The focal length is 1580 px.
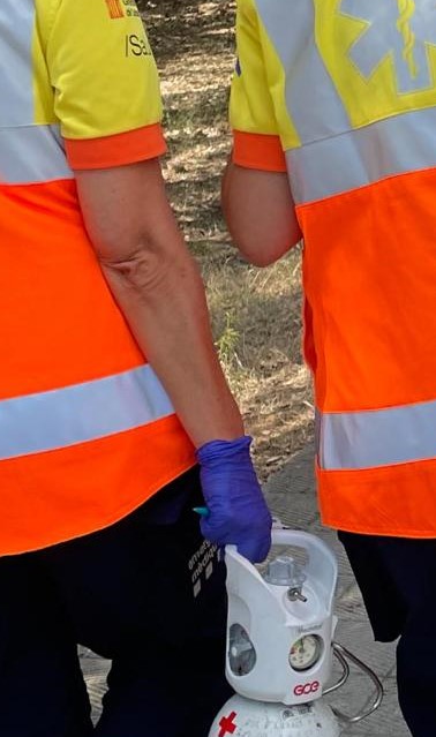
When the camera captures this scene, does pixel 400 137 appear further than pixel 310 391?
No

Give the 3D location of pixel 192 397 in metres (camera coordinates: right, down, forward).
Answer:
(-0.03, 0.04, 2.12)

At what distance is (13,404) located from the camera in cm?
207

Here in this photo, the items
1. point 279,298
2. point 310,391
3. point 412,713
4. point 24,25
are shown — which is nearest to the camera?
point 24,25

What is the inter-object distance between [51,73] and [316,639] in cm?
83

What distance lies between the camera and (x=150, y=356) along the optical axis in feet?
6.95

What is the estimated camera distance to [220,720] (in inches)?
85.4

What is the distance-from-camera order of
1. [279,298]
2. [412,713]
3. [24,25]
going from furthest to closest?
1. [279,298]
2. [412,713]
3. [24,25]

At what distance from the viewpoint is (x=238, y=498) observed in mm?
2134

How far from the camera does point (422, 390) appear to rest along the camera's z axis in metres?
2.08

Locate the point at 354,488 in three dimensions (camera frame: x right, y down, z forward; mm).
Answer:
(185, 162, 2176)

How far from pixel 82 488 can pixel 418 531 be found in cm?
45

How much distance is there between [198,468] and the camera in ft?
7.25

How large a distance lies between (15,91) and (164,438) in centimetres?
52

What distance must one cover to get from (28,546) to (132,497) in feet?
0.50

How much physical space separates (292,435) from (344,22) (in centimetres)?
354

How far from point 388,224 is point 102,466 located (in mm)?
490

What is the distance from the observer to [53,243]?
2036mm

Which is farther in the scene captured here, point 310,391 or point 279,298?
point 279,298

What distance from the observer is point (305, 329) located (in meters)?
2.36

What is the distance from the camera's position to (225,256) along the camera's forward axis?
27.4 ft

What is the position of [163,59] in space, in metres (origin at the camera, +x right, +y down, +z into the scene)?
(-0.57, -3.26, 16.44)

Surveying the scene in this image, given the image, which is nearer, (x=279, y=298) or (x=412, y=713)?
(x=412, y=713)
